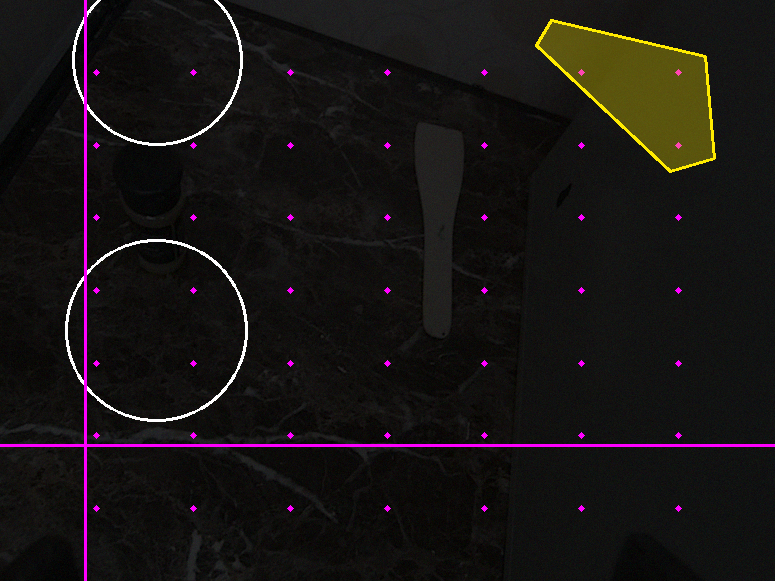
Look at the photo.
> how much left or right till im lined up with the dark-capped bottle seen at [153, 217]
Left: 11.7 cm
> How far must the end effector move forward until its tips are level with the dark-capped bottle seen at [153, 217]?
26.3 cm
